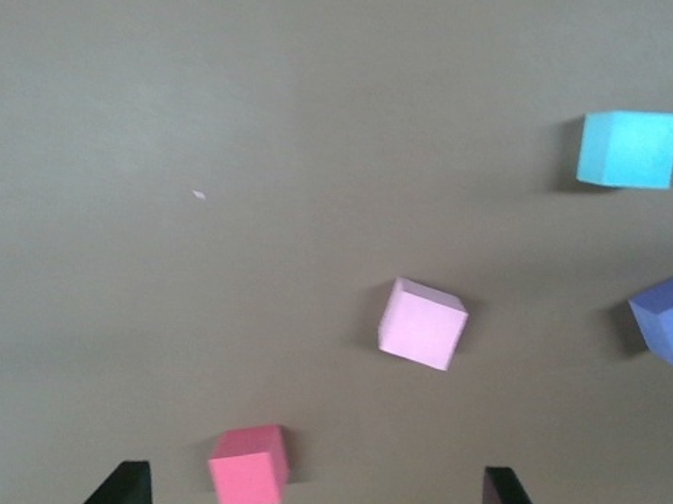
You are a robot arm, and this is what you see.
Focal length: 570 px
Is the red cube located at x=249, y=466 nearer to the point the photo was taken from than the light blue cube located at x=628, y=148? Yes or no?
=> No.
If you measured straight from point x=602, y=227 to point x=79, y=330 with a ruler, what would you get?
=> 0.541 metres.
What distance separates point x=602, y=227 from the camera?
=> 0.546 metres.
